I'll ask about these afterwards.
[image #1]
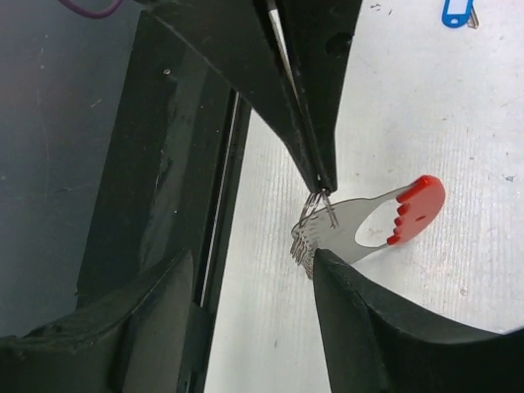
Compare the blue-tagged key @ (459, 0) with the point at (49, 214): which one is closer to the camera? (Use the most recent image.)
Pretty sure it's the blue-tagged key @ (459, 0).

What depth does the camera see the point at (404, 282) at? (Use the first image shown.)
Depth: 0.298 m.

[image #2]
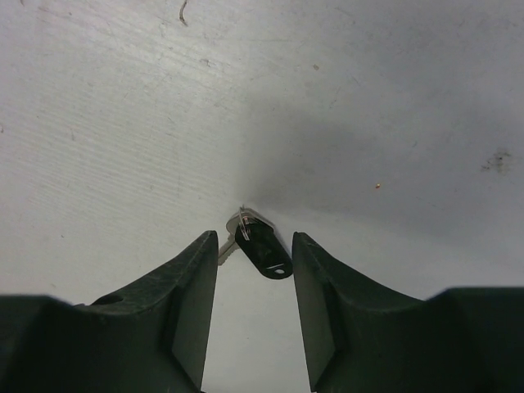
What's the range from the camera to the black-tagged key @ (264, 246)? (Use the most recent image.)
I'd estimate 0.181 m.

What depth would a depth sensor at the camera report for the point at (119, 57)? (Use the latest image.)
Close to 0.135 m.

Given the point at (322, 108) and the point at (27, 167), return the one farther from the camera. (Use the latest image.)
The point at (27, 167), I'd say.

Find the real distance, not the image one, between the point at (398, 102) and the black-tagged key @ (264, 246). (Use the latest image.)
Straight line: 0.099 m.

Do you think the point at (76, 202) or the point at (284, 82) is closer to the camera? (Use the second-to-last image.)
The point at (284, 82), it seems.

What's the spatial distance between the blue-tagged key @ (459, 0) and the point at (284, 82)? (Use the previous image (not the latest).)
roughly 0.311 m

